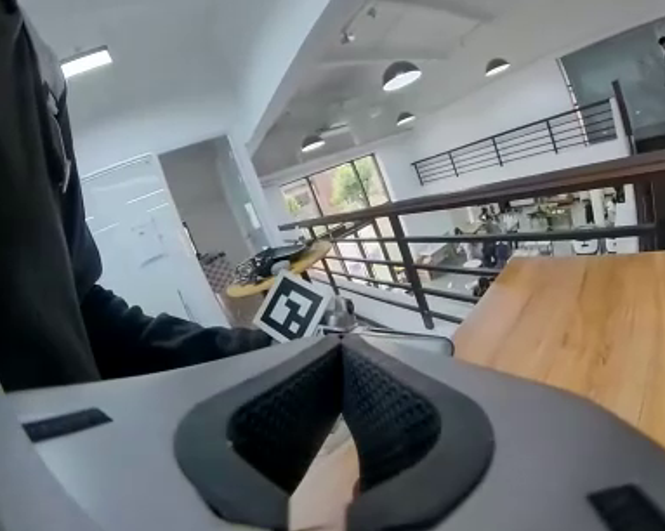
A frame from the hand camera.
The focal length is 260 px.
What's the straight distance from the spot at (481,122) over to the spot at (349,54)?
A: 8 ft B: 13 ft C: 19 ft
Answer:
B
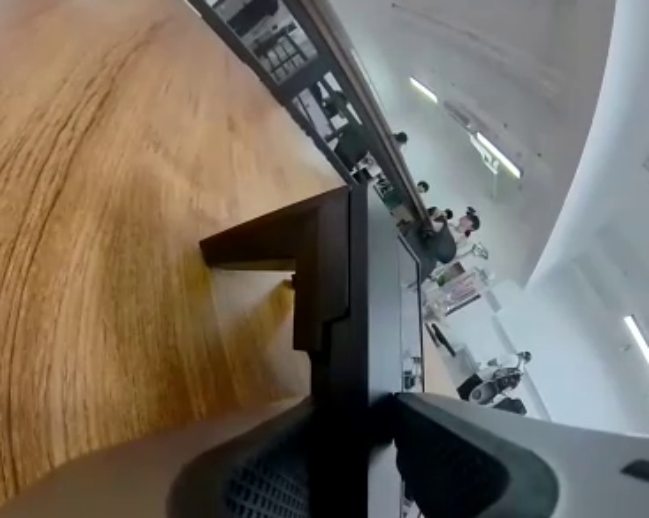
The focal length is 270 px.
What's the straight distance from the handset seen at (340,290) over to the spot at (455,172)?
A: 19 ft B: 41 ft
Answer:
A
